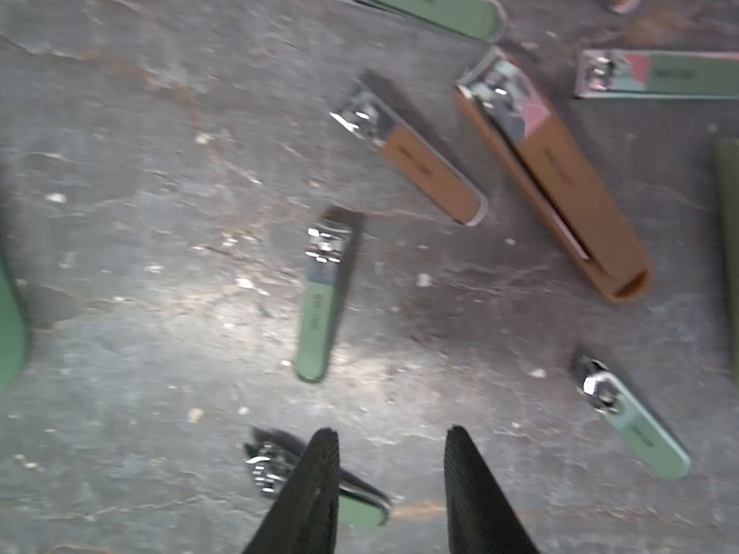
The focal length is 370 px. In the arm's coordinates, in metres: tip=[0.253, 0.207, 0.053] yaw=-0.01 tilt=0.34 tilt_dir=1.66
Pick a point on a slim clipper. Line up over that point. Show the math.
Slim clipper: at (325, 299)
Spot straight below the gripper: (400, 376)
Gap right in the image ≈ -0.027 m
Gap up in the image ≈ 0.028 m
Image right, in the arm's axes = (cos(yaw), sin(yaw)) = (cos(-0.01), sin(-0.01)) = (1.000, -0.010)
Image up, in the arm's axes = (-sin(yaw), cos(yaw)) = (0.010, 1.000)
Move = gap right × image right + gap up × image up = -0.027 × (1.000, -0.010) + 0.028 × (0.010, 1.000) = (-0.027, 0.028) m
New position = tip + move = (0.253, 0.207) + (-0.027, 0.028) = (0.226, 0.235) m
Distance to move = √((-0.027)² + 0.028²) = 0.039 m
Lined up to begin with (within 0.02 m)? 0.039 ≥ 0.02, so no
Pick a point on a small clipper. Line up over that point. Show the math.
Small clipper: at (364, 513)
Spot straight below the gripper: (400, 376)
Gap right in the image ≈ -0.014 m
Gap up in the image ≈ -0.054 m
Image right, in the arm's axes = (cos(yaw), sin(yaw)) = (cos(-0.01), sin(-0.01)) = (1.000, -0.010)
Image up, in the arm's axes = (-sin(yaw), cos(yaw)) = (0.010, 1.000)
Move = gap right × image right + gap up × image up = -0.014 × (1.000, -0.010) + (-0.054) × (0.010, 1.000) = (-0.015, -0.054) m
New position = tip + move = (0.253, 0.207) + (-0.015, -0.054) = (0.238, 0.153) m
Distance to move = √((-0.015)² + (-0.054)²) = 0.056 m
Lined up to begin with (within 0.02 m)? 0.056 ≥ 0.02, so no
